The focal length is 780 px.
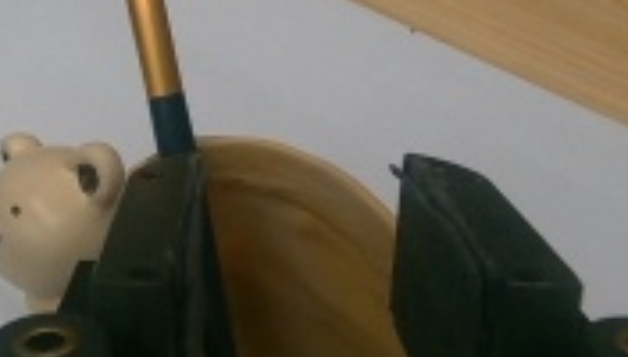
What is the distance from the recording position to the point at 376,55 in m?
0.29

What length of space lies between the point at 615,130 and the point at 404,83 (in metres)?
0.07

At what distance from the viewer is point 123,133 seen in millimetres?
266

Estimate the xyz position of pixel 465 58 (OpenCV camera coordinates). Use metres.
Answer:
(0.055, -0.044, 0.295)

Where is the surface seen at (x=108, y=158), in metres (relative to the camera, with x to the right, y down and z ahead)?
(-0.033, -0.003, 0.122)

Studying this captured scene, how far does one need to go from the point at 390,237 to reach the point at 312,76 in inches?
5.76

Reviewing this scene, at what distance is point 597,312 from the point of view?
0.753ft

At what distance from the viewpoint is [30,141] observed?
138mm

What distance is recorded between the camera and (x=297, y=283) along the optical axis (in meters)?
0.19

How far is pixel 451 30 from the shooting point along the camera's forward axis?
33.5 centimetres

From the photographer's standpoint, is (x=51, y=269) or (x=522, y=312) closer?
(x=522, y=312)

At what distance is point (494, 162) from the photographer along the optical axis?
26.5 centimetres

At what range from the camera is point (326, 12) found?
30.9 cm

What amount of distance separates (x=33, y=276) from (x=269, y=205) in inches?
2.45

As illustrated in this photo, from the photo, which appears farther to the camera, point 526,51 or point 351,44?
point 526,51

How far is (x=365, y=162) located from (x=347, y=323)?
0.09m

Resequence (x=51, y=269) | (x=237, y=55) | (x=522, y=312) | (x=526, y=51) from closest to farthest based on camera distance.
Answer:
1. (x=522, y=312)
2. (x=51, y=269)
3. (x=237, y=55)
4. (x=526, y=51)
